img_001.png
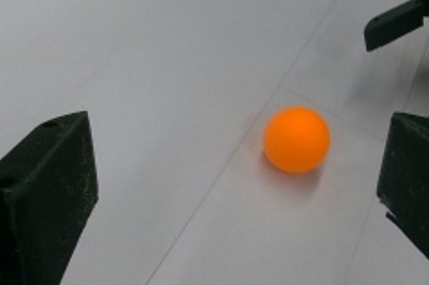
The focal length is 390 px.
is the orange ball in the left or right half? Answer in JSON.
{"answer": "right"}
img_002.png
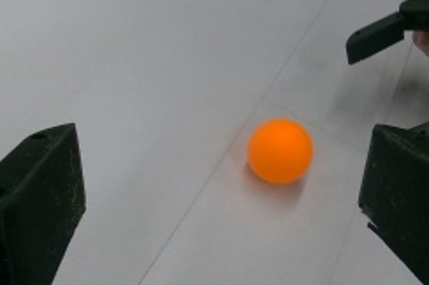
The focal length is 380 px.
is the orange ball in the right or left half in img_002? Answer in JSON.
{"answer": "right"}
